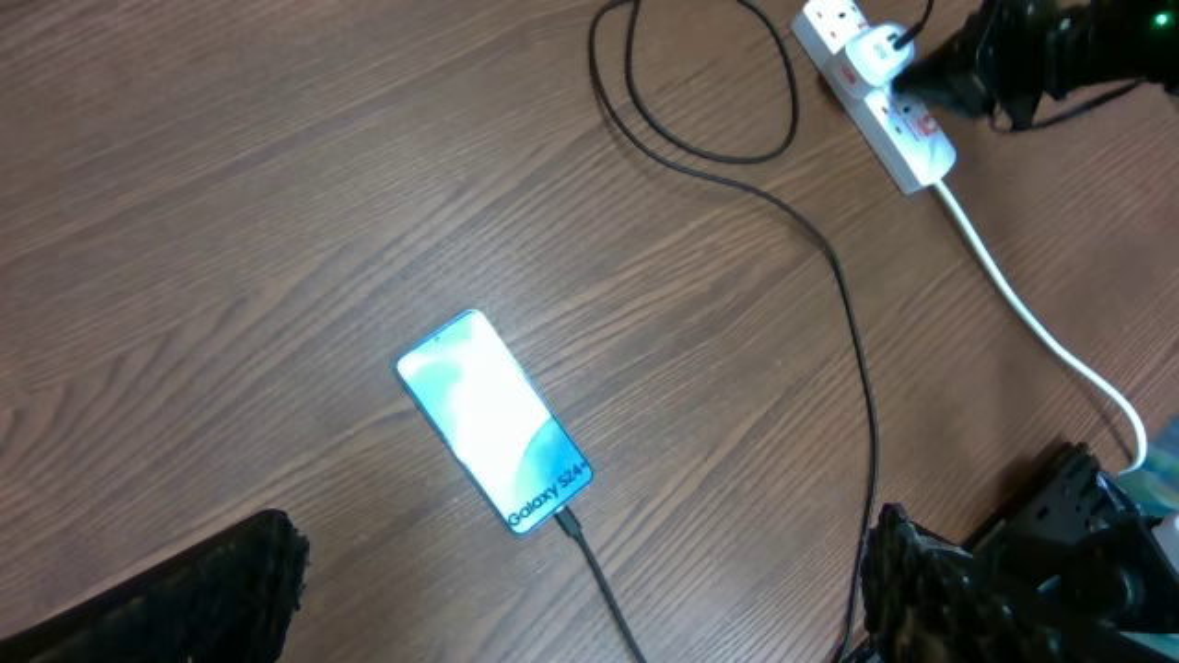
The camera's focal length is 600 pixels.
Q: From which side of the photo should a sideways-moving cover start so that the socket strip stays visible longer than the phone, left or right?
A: Left.
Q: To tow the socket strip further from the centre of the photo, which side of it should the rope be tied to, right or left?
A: Right.
